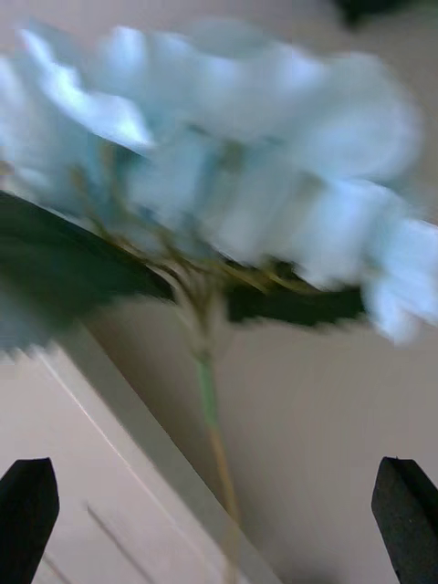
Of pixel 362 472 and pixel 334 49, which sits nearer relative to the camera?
pixel 334 49

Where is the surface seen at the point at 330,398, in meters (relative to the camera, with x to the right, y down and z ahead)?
(0.062, 0.058, 0.195)

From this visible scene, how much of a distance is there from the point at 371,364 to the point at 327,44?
15.7cm

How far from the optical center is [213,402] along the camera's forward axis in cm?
20.0

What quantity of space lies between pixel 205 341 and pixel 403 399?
112mm

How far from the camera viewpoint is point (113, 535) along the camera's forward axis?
0.214 m

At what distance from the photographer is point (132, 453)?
164mm

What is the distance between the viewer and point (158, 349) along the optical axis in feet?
0.643

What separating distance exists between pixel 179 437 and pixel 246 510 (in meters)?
0.062

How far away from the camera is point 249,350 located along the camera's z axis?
0.193 meters

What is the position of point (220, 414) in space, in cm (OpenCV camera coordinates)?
(0.2, 6.9, 20.2)

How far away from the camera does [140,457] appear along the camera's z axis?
0.164m

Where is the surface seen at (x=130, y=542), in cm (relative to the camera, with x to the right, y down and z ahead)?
(-5.2, 15.2, 21.4)

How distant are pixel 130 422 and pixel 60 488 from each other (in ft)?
0.289

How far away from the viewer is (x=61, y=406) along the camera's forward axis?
199 millimetres

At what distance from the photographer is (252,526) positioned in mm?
216

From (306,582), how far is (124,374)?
17.5cm

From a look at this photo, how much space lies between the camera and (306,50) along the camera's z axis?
162 mm

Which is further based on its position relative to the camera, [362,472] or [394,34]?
[362,472]

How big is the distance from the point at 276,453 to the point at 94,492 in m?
0.109

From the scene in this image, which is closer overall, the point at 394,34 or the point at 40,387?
the point at 394,34
